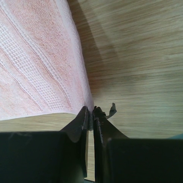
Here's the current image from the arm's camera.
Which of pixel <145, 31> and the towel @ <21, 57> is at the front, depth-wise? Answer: Pixel <145, 31>.
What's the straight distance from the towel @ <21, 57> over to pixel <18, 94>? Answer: 6.7 cm.
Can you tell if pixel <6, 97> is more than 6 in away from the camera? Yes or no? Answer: Yes.
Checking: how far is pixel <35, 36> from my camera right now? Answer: 14.4 cm.
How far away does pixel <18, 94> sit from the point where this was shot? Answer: 21.1 cm.
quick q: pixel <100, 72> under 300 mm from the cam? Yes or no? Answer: Yes.
